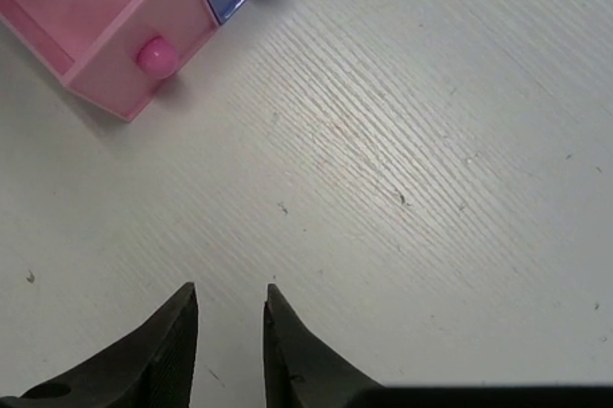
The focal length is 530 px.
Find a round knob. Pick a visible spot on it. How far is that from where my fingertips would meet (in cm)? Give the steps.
Where the fingertips would meet: at (229, 296), depth ≈ 14.9 cm
Round knob: at (158, 59), depth ≈ 24.9 cm
Forward = object depth - fingertip depth = 24.9 - 14.9 = 10.0 cm
Right of the fingertips ≈ -3.8 cm
Down from the fingertips ≈ -10.2 cm
Total distance = √(forward² + right² + down²) = √(10.0² + (-3.8)² + (-10.2)²) = 14.8 cm
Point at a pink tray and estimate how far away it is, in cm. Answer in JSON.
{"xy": [105, 2], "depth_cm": 29.3}
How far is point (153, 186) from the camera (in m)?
0.292
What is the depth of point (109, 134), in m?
0.296
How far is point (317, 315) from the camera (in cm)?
27.9
